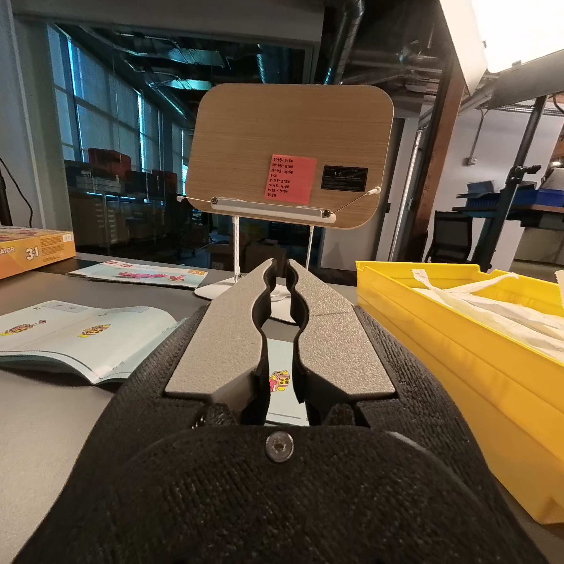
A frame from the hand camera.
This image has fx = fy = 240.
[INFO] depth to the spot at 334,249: 162 in
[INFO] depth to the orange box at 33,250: 18 in
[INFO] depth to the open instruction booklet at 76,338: 9 in
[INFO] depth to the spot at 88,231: 125 in
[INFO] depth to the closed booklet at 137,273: 20 in
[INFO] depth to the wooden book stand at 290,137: 16 in
